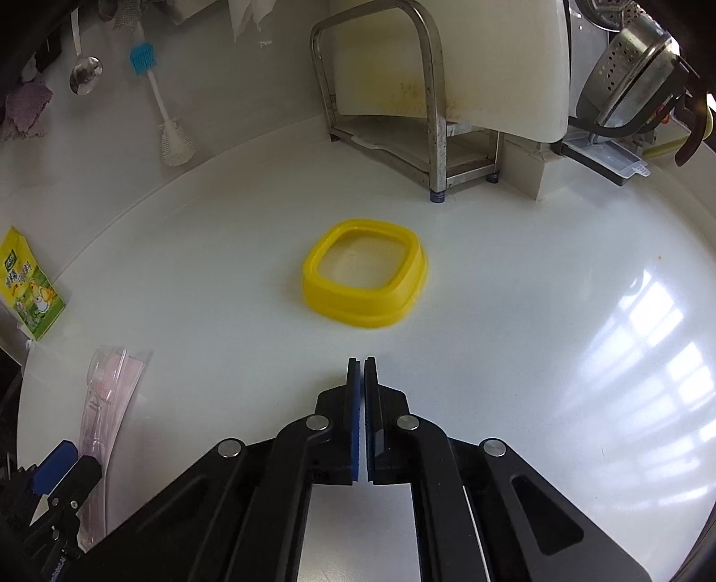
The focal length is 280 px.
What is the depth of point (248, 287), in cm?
18.0
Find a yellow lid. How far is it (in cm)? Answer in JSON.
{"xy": [384, 305], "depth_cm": 14.2}
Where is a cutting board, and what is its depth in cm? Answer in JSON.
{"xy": [384, 75], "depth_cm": 17.2}
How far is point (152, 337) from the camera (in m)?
0.17
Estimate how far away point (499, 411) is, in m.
0.11
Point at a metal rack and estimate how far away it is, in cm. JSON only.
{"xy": [414, 146], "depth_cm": 22.0}
